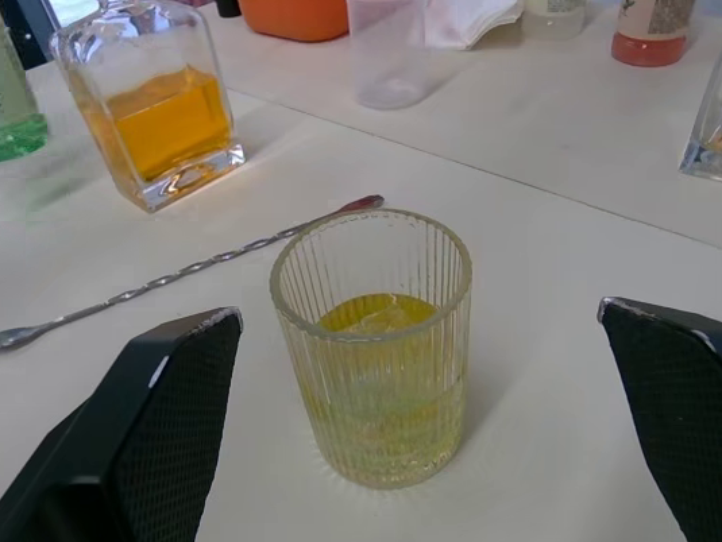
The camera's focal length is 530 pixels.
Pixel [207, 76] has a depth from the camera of 14.9 in.
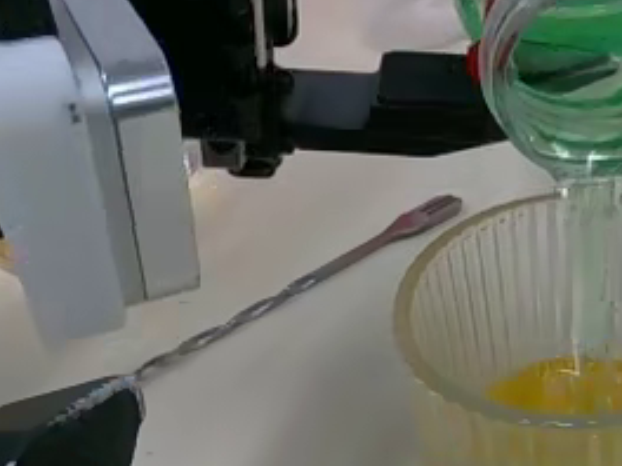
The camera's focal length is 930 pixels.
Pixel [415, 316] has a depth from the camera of 7.2 in.
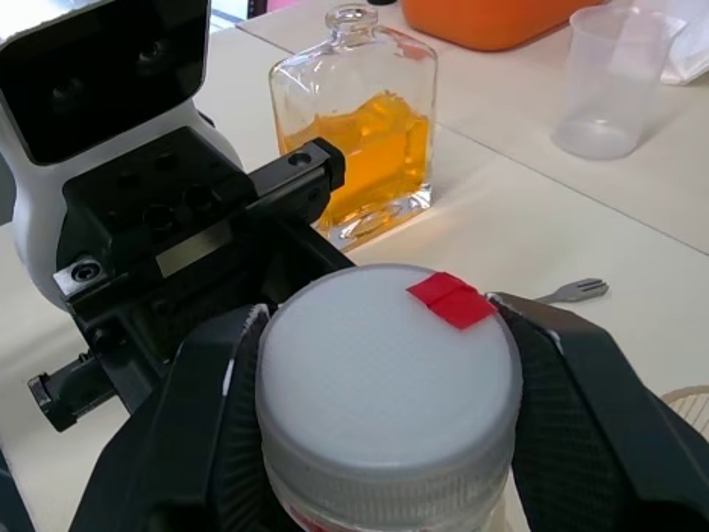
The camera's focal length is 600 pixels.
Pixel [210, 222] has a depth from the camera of 5.1 in.
